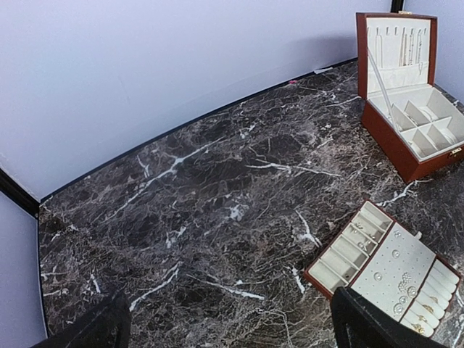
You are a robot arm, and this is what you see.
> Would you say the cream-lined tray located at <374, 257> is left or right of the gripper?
Right
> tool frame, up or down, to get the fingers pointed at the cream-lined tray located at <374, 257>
Down
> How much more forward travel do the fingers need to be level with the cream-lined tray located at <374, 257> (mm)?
156 millimeters
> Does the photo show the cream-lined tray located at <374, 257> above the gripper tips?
Yes
